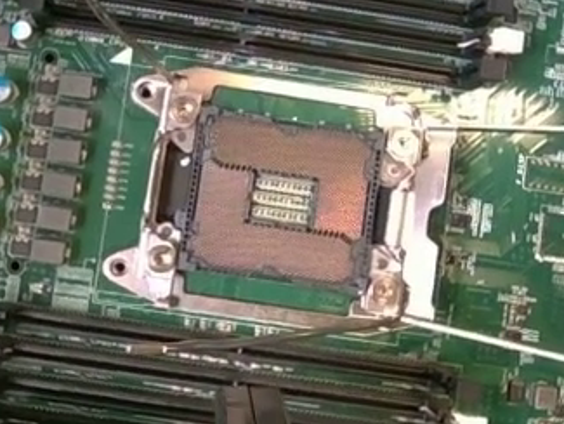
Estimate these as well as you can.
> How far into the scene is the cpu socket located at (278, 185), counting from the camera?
Approx. 0.218 m.
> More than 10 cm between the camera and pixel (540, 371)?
Yep.
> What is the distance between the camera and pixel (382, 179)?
Approx. 0.222 m.
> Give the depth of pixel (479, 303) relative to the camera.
Approx. 0.229 m.
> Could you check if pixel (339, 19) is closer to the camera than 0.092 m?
Nope.
